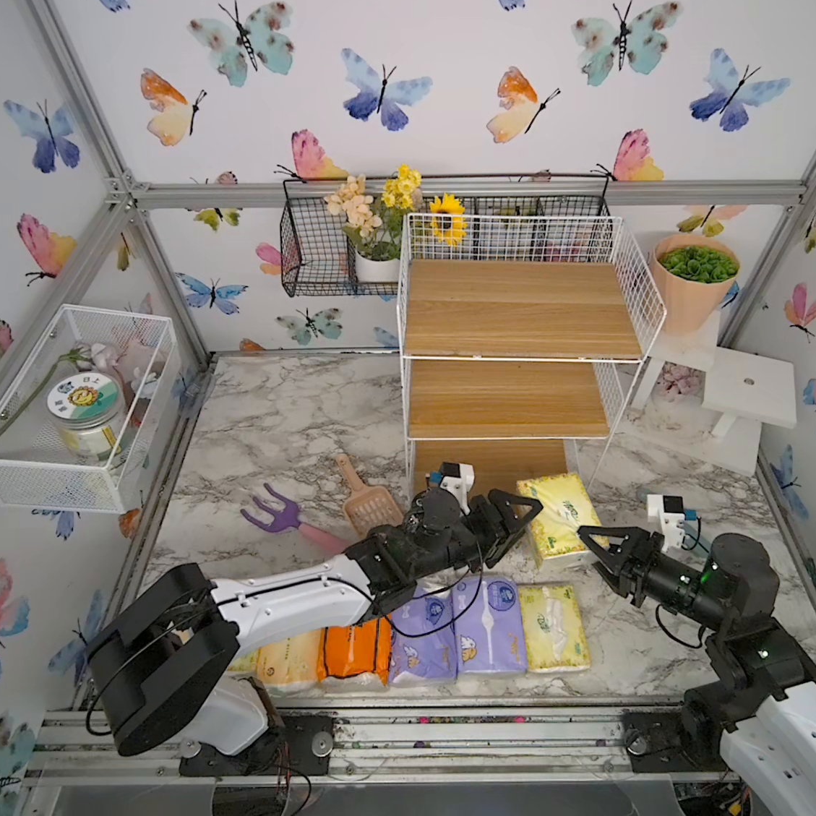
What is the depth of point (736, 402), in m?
0.941
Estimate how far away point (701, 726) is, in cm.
65.8
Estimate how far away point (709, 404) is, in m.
0.946
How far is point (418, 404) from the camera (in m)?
0.837
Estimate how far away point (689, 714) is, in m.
0.670
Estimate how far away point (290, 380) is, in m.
1.189
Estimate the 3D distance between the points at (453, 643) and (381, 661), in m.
0.106
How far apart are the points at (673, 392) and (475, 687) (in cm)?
64.5
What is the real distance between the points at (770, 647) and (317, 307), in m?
0.988
